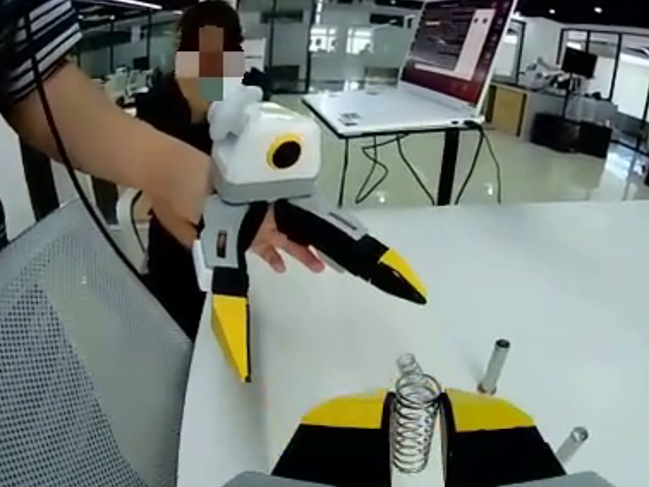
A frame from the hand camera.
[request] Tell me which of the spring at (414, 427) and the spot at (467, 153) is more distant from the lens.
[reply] I'd go with the spot at (467, 153).
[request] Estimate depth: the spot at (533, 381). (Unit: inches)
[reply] I'd say 11.1in.
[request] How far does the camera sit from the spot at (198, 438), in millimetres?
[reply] Roughly 247mm.
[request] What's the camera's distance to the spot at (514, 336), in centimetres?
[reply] It's roughly 33.9cm from the lens.
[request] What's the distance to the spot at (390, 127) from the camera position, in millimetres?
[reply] 565mm, roughly.
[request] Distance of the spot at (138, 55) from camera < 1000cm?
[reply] Yes
